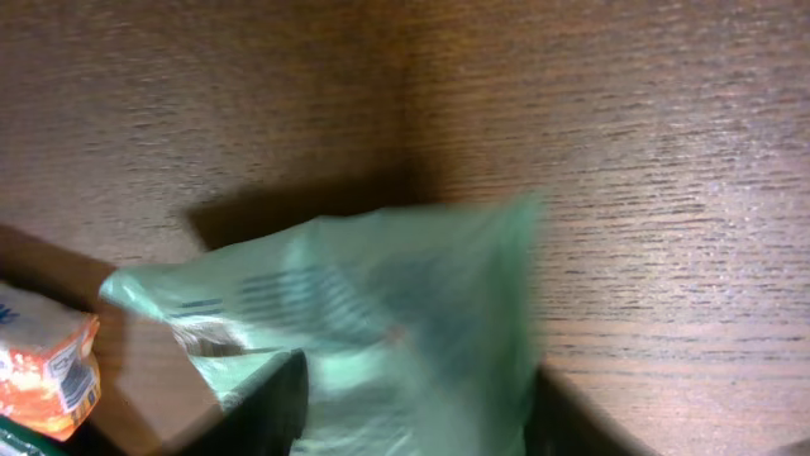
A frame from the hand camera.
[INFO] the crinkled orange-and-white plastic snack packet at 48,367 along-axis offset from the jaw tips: 0.034m
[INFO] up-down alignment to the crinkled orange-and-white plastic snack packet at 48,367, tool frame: 0.031m down
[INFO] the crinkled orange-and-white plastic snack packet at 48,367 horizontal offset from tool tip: 0.121m to the left
